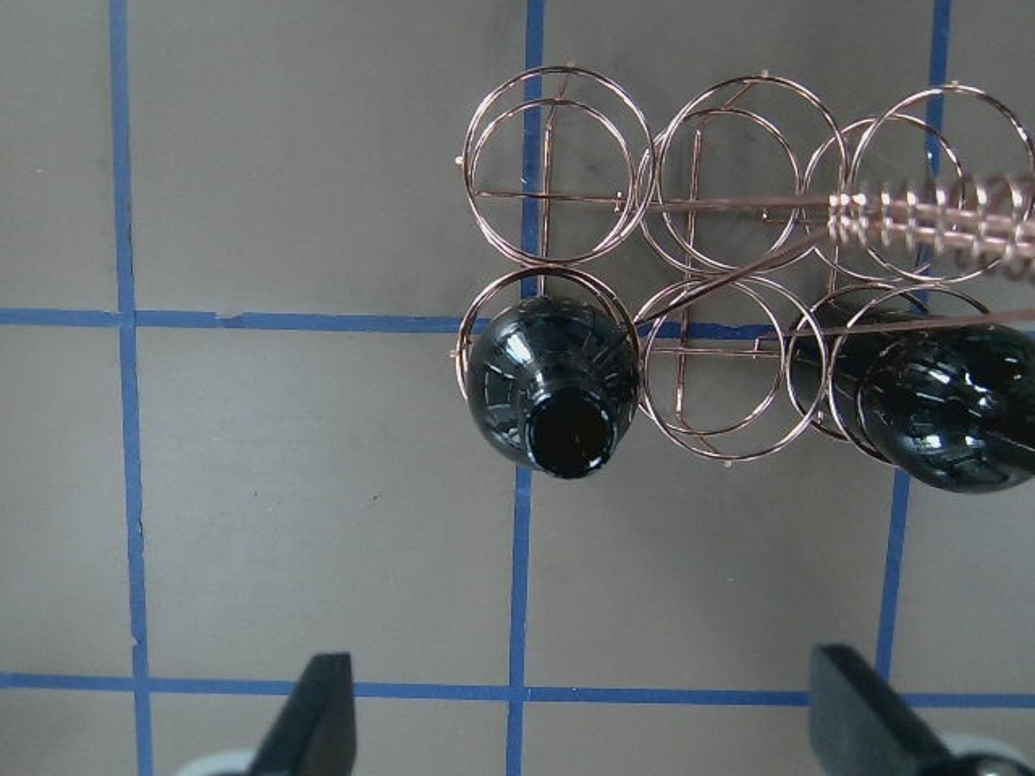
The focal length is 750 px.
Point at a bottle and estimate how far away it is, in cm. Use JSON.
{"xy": [552, 387], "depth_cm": 21.0}
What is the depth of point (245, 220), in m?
0.447
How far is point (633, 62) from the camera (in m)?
0.435
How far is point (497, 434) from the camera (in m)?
0.293
